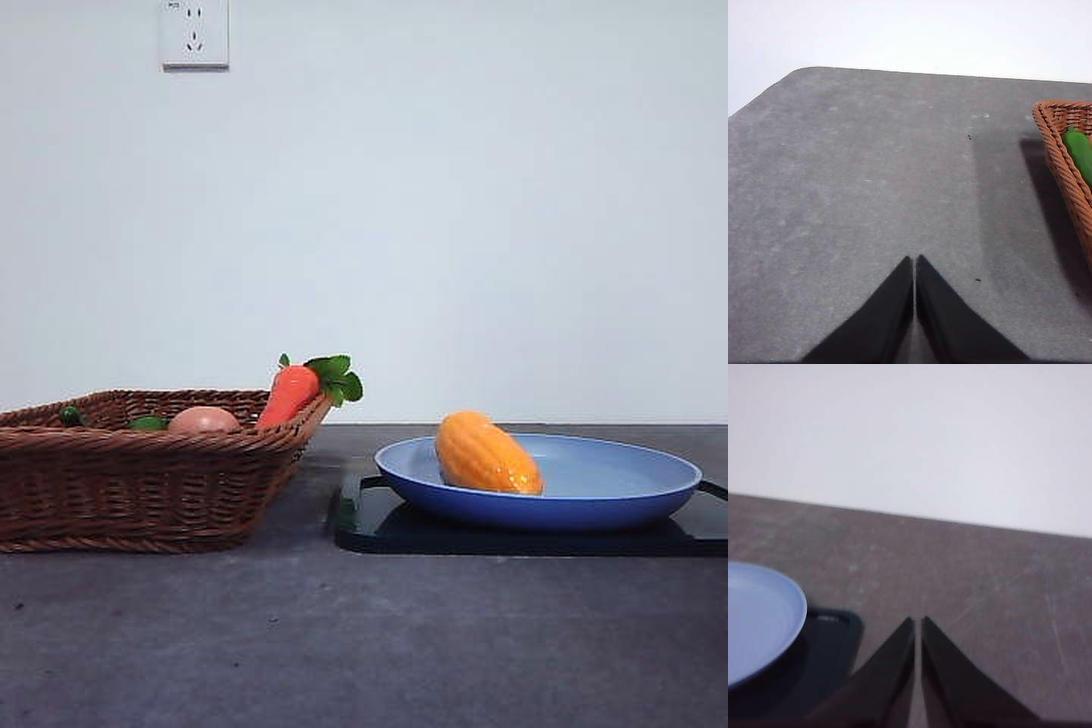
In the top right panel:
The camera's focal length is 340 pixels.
> So how far away from us is the green pepper seen at (1088, 162) in this picture (centimeters)?
34.2 cm
> So how far away from us is point (846, 13) in this picture (centimeters)?
66.6 cm
> So how far away from us is point (766, 240) in this picture (centimeters)?
29.0 cm
> So how far away from us is point (816, 90) in this picture (centimeters)?
61.0 cm
> So how far away from us is point (728, 154) in this picture (centimeters)?
40.5 cm
> So how far away from us is point (951, 203) in this picture (centimeters)?
34.0 cm
> At what distance from the camera does point (863, 211) appear (centimeters)?
32.7 cm
> Could you estimate how far point (887, 253) is from the camera (centimeters)?
28.2 cm
